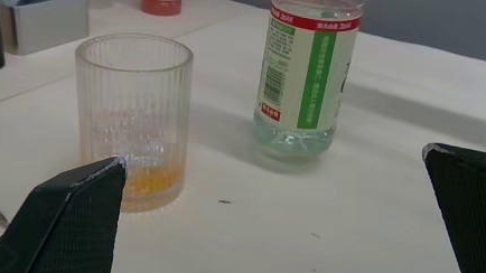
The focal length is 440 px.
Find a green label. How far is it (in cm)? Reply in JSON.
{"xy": [323, 44], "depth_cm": 29.3}
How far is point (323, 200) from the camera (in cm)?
30.8
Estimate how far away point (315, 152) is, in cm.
34.0
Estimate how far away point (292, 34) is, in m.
0.294
